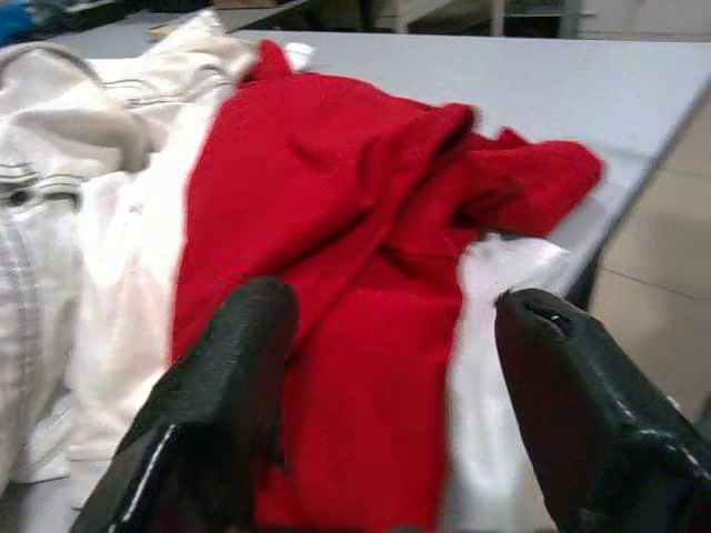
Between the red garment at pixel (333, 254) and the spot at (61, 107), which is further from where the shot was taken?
the spot at (61, 107)

